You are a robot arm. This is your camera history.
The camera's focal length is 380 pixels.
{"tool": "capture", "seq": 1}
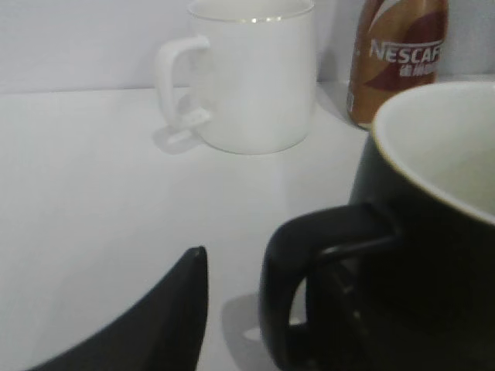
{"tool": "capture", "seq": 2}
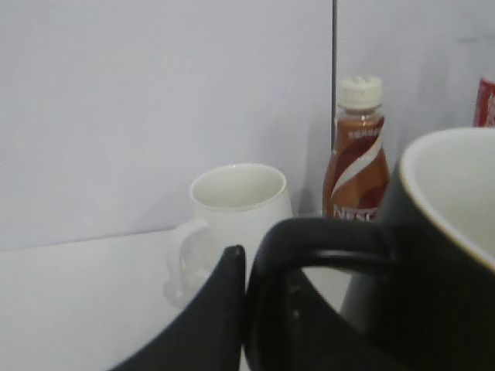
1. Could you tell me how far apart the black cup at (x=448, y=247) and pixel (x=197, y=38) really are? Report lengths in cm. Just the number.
31.9
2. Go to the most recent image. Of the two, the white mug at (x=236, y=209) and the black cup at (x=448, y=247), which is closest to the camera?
black cup
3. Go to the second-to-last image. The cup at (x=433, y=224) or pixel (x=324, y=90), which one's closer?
cup at (x=433, y=224)
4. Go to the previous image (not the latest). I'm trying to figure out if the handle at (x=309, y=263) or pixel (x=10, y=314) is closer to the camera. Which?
handle at (x=309, y=263)
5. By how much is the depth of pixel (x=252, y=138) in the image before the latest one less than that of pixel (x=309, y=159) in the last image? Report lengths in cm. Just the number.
16.0
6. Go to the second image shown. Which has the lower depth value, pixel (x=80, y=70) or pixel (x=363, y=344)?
pixel (x=363, y=344)
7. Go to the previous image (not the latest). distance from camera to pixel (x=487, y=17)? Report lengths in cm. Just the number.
34.4
